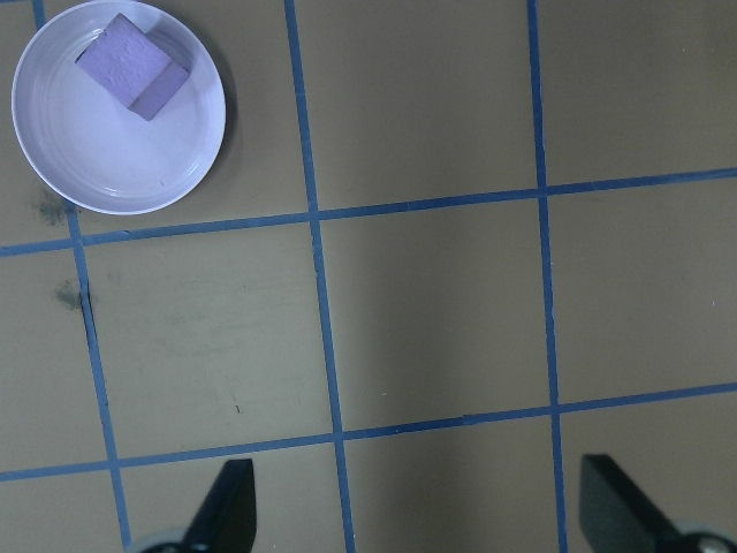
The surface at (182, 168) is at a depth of 0.530 metres.
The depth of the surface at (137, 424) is 0.560 metres.
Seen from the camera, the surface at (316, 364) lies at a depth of 0.564 metres.
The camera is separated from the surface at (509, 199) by 0.556 metres.
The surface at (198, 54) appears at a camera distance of 0.513 metres.
